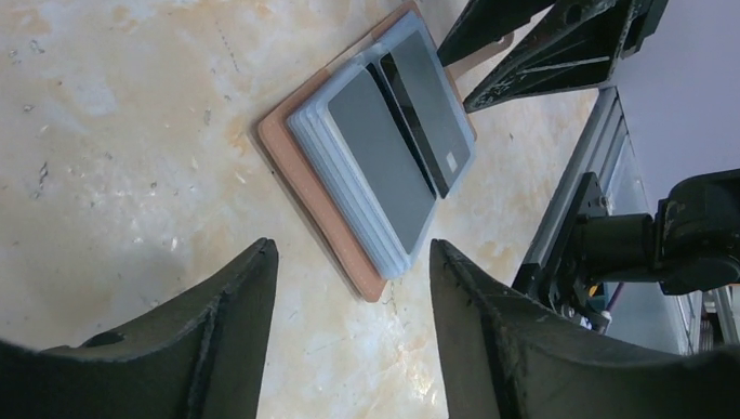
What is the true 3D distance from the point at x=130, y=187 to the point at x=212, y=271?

around 4.3 cm

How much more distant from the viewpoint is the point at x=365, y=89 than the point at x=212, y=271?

around 5.2 cm

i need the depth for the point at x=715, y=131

around 63.3 cm

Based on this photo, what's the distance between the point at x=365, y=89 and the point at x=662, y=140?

around 61.6 cm

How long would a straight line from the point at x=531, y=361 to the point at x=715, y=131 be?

around 72.6 cm

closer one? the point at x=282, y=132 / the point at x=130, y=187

the point at x=130, y=187

